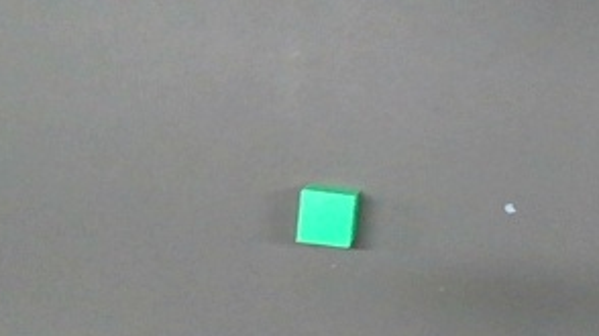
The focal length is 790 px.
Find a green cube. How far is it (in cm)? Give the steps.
Pixel: (331, 208)
Edge pixels: (298, 214), (356, 219)
Size in the image = sqrt((356 - 298)^2 + (219 - 214)^2) = 58 px
Real size ≈ 3.9 cm
Distance from the camera = focal length * real size / size in the image = 790 * 3.9 / 58 = 53.1 cm
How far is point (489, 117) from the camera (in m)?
0.535
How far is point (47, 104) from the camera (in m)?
0.547
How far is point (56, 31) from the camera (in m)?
0.536
